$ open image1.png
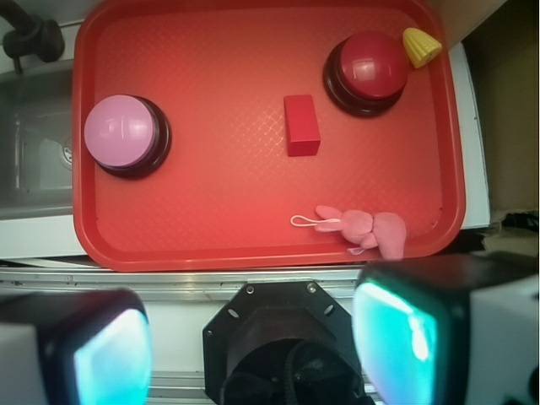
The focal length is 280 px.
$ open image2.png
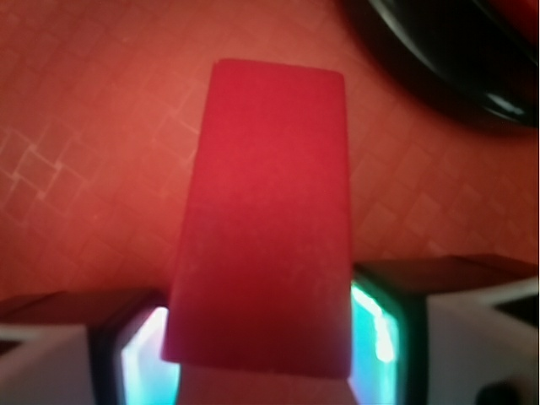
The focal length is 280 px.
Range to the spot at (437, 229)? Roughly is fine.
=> Around 7 centimetres.
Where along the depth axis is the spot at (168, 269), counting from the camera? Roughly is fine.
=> Around 6 centimetres.
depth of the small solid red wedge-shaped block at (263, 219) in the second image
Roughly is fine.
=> Around 5 centimetres.
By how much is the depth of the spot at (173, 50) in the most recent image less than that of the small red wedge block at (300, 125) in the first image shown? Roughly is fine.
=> 21 centimetres.
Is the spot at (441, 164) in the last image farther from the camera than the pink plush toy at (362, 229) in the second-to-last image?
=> No.
